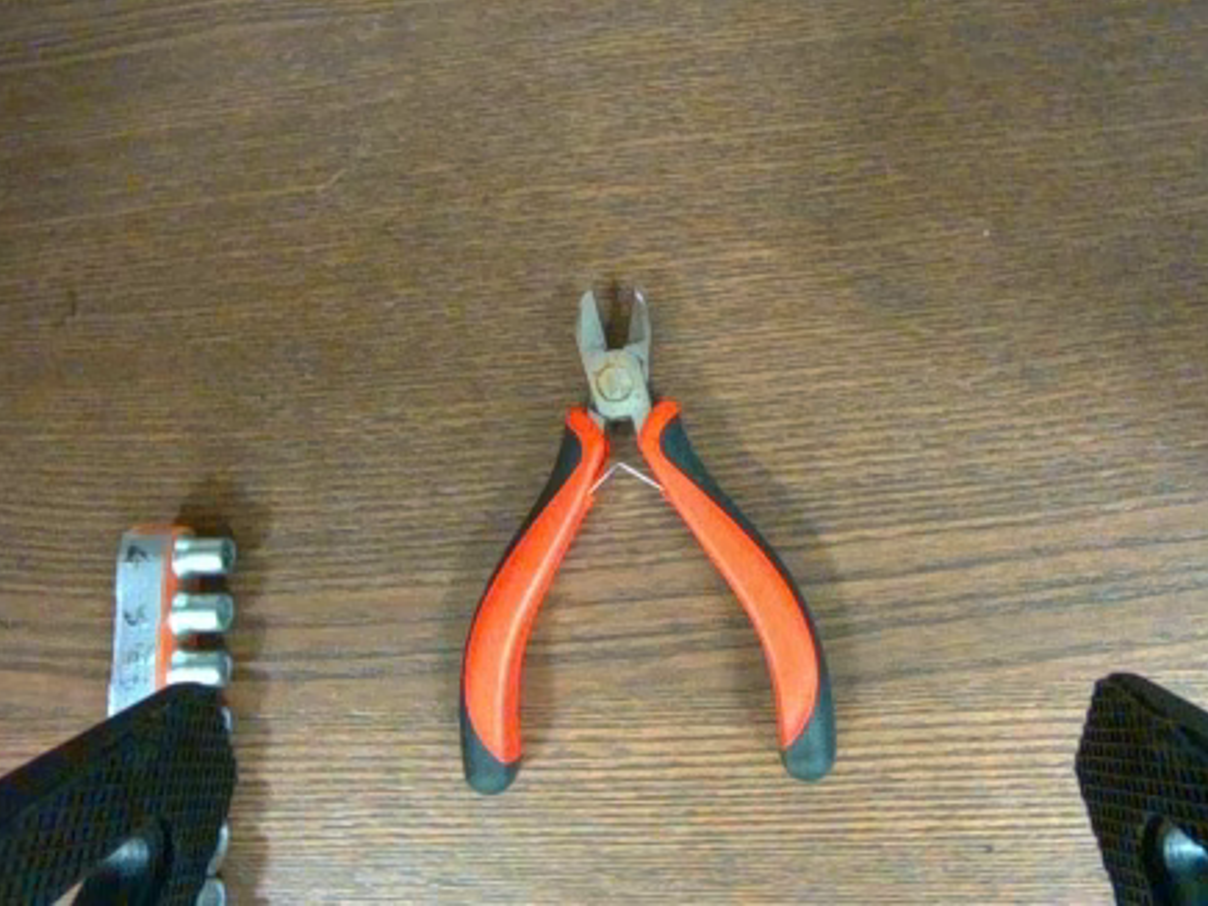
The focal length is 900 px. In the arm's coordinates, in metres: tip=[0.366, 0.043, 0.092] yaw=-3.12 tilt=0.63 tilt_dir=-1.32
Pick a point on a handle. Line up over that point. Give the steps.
Handle: at (760, 583)
Spot straight below the gripper: (731, 642)
Offset right in the picture: about 0.007 m
Offset up in the picture: about 0.013 m
Picture right, in the arm's axes = (cos(yaw), sin(yaw)) = (cos(-3.12), sin(-3.12)) = (-1.000, -0.022)
Picture up, in the arm's axes = (-sin(yaw), cos(yaw)) = (0.022, -1.000)
Move = offset right * picture right + offset up * picture up = 0.007 * (-1.000, -0.022) + 0.013 * (0.022, -1.000) = (-0.007, -0.013) m
New position = tip + move = (0.366, 0.043) + (-0.007, -0.013) = (0.359, 0.030) m
Length of the move = sqrt((-0.007)^2 + (-0.013)^2) = 0.015 m
Already lined up (within 0.02 m)? 0.015 < 0.02, so yes
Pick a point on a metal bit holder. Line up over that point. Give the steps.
Metal bit holder: at (175, 563)
Spot straight below the gripper: (731, 642)
Offset right in the picture: about -0.121 m
Offset up in the picture: about 0.015 m
Picture right, in the arm's axes = (cos(yaw), sin(yaw)) = (cos(-3.12), sin(-3.12)) = (-1.000, -0.022)
Picture up, in the arm's axes = (-sin(yaw), cos(yaw)) = (0.022, -1.000)
Move = offset right * picture right + offset up * picture up = -0.121 * (-1.000, -0.022) + 0.015 * (0.022, -1.000) = (0.121, -0.012) m
New position = tip + move = (0.366, 0.043) + (0.121, -0.012) = (0.487, 0.031) m
Length of the move = sqrt(0.121^2 + (-0.012)^2) = 0.122 m
Already lined up (within 0.02 m)? 0.122 >= 0.02, so no
